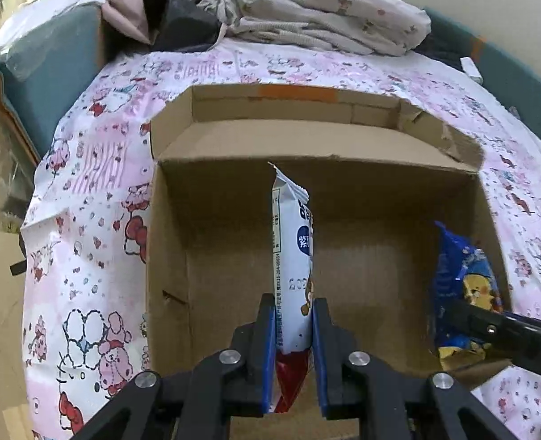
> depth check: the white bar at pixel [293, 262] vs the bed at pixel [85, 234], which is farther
The bed is farther.
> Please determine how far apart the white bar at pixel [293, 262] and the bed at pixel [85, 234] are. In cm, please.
Close to 28.5 cm.
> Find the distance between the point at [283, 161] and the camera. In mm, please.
About 184 mm.
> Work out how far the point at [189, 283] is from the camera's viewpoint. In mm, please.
241 mm or so.
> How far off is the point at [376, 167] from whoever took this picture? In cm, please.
That's 19.6 cm.
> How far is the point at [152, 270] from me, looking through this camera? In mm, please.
Looks like 148 mm.
